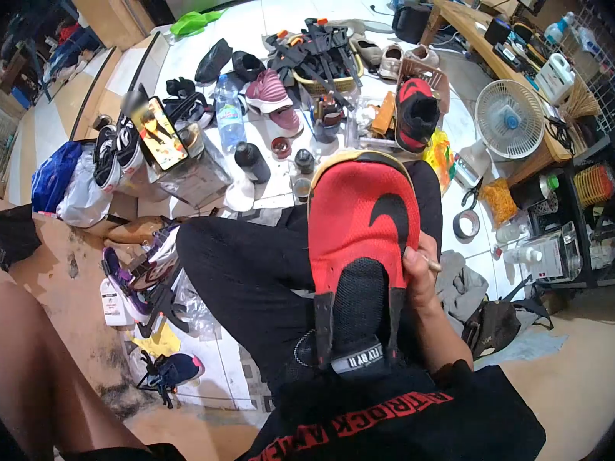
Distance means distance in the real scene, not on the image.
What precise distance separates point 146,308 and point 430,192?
0.794 meters

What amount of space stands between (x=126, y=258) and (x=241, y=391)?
1.861 ft

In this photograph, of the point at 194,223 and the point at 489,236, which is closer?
the point at 194,223

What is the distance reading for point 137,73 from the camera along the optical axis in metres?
0.673

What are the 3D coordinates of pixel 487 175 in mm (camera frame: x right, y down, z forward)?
(617, -183, 616)

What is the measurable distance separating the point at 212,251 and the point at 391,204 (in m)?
0.395

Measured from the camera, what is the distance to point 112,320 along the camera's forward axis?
54.6 cm

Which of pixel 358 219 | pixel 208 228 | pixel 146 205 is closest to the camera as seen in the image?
pixel 358 219

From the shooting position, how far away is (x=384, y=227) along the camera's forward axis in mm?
192

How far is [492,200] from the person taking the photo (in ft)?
1.863

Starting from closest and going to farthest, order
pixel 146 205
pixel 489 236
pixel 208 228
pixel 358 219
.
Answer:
pixel 358 219 → pixel 208 228 → pixel 489 236 → pixel 146 205

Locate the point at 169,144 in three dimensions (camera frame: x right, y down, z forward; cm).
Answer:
(-29.4, -18.2, 41.5)

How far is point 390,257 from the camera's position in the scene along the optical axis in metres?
0.203

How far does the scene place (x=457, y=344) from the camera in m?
0.295

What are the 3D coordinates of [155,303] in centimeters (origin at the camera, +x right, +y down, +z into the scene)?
(-44.5, 21.6, 56.1)

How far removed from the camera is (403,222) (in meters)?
0.192

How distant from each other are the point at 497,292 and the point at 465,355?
17.13 inches

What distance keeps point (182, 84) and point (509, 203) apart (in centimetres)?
120.4

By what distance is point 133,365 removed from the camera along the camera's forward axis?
1.887 ft

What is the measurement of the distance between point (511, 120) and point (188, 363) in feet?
3.644

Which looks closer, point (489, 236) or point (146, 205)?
point (489, 236)

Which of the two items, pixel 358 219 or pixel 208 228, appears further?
pixel 208 228

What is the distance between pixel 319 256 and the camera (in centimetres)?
21.1
